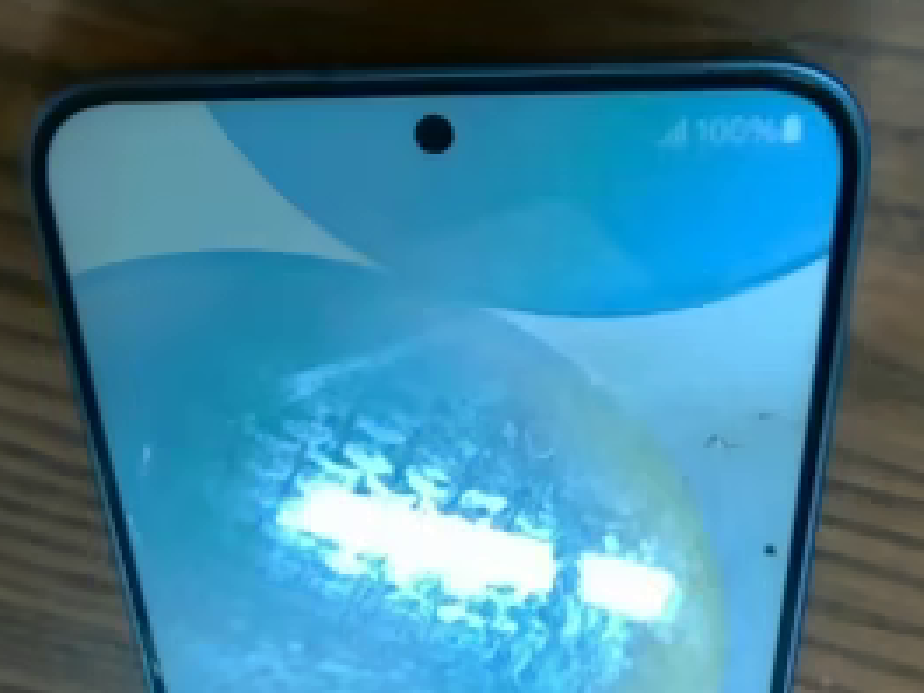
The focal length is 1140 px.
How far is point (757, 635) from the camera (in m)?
0.126
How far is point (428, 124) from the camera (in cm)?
9.7
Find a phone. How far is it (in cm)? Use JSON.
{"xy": [453, 292], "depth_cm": 10.5}
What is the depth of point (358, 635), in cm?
12.8
